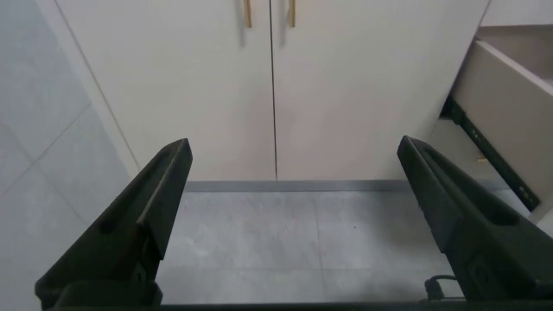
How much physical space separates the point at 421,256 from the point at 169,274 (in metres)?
0.72

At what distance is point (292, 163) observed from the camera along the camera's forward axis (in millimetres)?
840

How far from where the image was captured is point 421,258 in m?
0.80

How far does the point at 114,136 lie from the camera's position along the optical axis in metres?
0.76

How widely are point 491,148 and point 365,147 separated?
29.4cm

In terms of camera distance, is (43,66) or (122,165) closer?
(43,66)

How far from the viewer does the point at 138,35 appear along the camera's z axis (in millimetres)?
583

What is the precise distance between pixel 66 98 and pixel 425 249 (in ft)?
3.31

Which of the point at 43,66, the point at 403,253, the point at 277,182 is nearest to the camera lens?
the point at 43,66

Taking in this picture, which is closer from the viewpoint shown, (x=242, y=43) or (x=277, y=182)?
(x=242, y=43)

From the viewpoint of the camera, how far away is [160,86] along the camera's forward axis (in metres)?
0.66

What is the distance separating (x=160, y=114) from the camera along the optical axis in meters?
0.72

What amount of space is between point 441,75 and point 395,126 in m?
0.16

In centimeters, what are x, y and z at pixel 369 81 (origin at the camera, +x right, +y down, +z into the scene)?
(21.9, -18.3, 65.6)

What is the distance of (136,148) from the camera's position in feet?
2.61

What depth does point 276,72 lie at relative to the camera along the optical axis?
641 millimetres

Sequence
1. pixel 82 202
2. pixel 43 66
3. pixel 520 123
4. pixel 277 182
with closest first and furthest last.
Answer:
pixel 520 123, pixel 43 66, pixel 82 202, pixel 277 182

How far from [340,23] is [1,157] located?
2.187 feet

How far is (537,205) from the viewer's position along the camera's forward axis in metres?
0.47

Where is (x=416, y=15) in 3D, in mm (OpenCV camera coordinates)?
(282, -288, 556)

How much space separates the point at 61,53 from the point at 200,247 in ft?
1.95

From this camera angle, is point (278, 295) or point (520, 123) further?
point (278, 295)

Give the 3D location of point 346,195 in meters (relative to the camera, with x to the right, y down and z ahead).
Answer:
(0.245, 0.123, 0.968)
